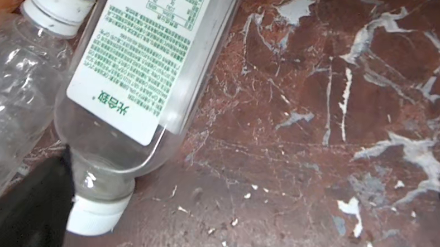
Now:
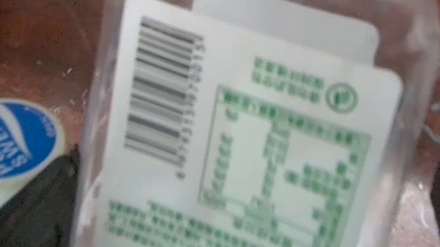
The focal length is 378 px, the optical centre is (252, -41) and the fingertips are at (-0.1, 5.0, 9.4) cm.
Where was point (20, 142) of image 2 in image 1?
out of view
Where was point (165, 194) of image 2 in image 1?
[133, 4]
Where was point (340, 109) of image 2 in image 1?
out of view
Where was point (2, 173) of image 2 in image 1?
out of view
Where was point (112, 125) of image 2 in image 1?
out of view
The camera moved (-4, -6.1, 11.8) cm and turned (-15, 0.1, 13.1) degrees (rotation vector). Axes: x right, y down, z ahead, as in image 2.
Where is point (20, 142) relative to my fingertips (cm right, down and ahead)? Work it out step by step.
Same point in image 1: out of view, so can't triangulate
Depth by eye ≈ 9.5 cm
Right of the camera ≈ -5.8 cm
Down from the camera ≈ 4.3 cm
Offset = (right, down, depth) − fingertips = (-5.8, 4.3, 9.5) − (-0.1, 5.0, 9.4) = (-5.7, -0.7, 0.1) cm
Is that point where the fingertips would close? no
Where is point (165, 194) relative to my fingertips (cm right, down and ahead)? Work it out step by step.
Same point in image 1: (133, 4)
Lens distortion: small
With the camera's turn undone = (133, 4) rotated by (15, -0.1, -13.1) degrees = (135, -69)
Shift in y = -69 − 194 = -263 px
Pixels from centre = -69 − (-41) = -28 px
Depth = (focal length × move down − pixels from centre × move ahead) ÷ shift = (378 × (-6.1) − (-28) × 11.8) ÷ (-263) = (-2305.8 − (-330.4)) ÷ (-263) = -1975.4 ÷ (-263) = 7.5 cm
Right of the camera ≈ -1.7 cm
Down from the camera ≈ 4.4 cm
Offset = (right, down, depth) − fingertips = (-1.7, 4.4, 7.5) − (-0.1, 5.0, 9.4) = (-1.6, -0.6, -1.9) cm
Is that point where the fingertips would close? maybe
